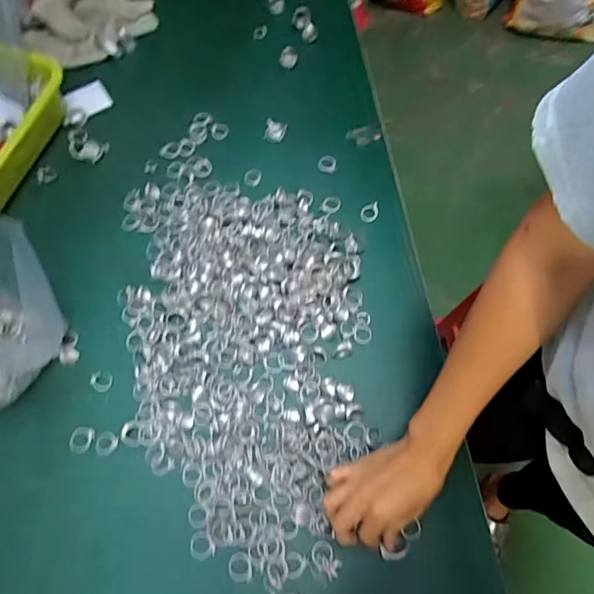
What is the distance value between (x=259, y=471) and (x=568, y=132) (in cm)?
41.1

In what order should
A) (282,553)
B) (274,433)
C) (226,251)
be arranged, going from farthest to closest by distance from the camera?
(226,251) → (274,433) → (282,553)

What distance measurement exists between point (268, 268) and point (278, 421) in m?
0.189

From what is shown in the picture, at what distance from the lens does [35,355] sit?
553 millimetres

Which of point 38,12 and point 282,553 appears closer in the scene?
point 282,553

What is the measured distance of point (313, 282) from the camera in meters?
0.575

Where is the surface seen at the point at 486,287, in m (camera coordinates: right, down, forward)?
(0.154, -0.007, 0.377)

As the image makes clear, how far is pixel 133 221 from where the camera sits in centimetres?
65.9

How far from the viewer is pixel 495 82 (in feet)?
5.452

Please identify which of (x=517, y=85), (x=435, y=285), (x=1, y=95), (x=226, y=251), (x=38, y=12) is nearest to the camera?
(x=226, y=251)

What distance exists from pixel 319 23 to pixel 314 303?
0.545 meters

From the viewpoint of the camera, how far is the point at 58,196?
0.698 meters

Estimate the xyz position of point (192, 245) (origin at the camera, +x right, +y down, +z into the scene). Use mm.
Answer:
(-131, -64, 616)

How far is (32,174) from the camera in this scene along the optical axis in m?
0.694

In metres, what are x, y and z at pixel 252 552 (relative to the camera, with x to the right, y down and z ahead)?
(-0.045, 0.261, 0.472)

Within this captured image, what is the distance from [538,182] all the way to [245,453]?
1292 millimetres

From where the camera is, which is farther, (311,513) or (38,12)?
(38,12)

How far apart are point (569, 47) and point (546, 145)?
188.5 centimetres

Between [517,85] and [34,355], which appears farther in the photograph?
[517,85]

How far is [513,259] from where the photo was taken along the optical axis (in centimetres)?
35.4

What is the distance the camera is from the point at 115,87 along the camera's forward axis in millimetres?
789

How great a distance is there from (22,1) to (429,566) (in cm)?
114.2

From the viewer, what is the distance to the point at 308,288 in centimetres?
57.3
